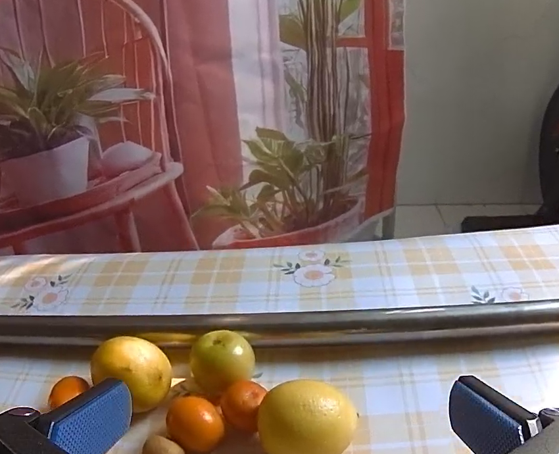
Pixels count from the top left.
pixel (151, 188) compared to pixel (438, 353), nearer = Pixel (438, 353)
pixel (204, 240) distance from lens = 90 cm
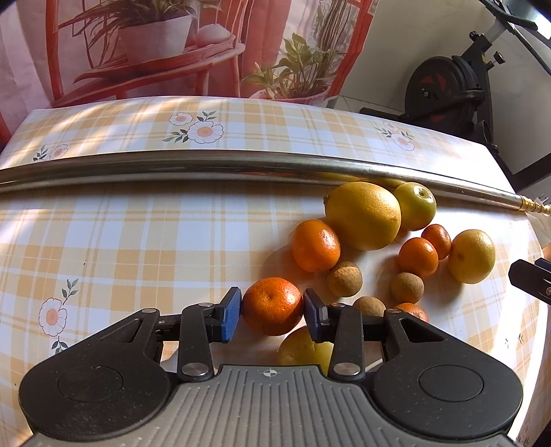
pixel (359, 95) compared to pixel (66, 258), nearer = Pixel (66, 258)
pixel (386, 244) distance from lens = 19 cm
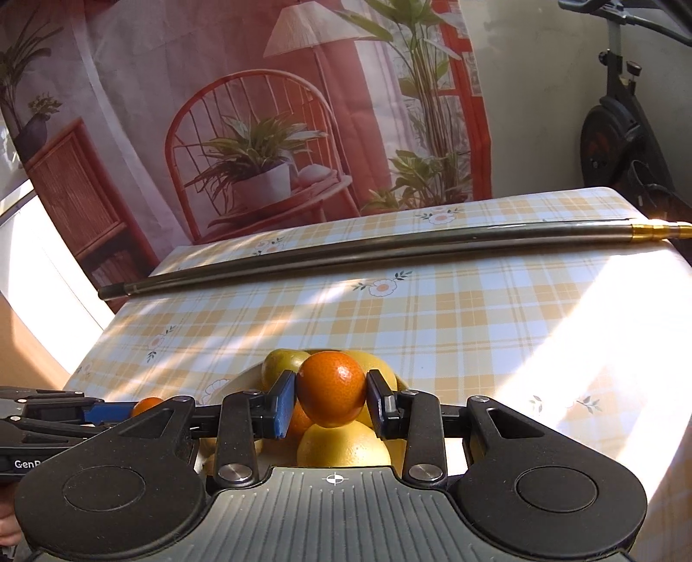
pixel (351, 132) compared to pixel (179, 47), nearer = Pixel (179, 47)
pixel (439, 110) distance from lens = 75 cm
